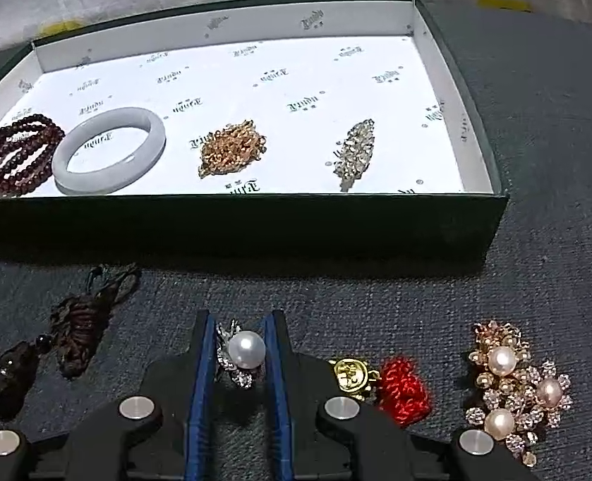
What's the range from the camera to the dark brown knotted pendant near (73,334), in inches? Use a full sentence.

The distance from the camera to the dark brown knotted pendant near (73,334) is 5.8 inches.

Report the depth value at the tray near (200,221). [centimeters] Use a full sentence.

The camera sees the tray near (200,221) at a depth of 15.6 centimeters.

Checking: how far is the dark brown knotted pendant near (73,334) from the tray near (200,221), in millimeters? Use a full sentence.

The 3D distance between the dark brown knotted pendant near (73,334) and the tray near (200,221) comes to 66 millimeters.

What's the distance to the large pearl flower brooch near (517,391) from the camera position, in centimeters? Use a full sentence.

The z-distance from the camera to the large pearl flower brooch near (517,391) is 11.5 centimeters.

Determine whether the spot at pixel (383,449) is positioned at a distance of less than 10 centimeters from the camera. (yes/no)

Yes.

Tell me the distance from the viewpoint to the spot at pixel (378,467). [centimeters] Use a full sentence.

Seen from the camera, the spot at pixel (378,467) lies at a depth of 6.4 centimeters.

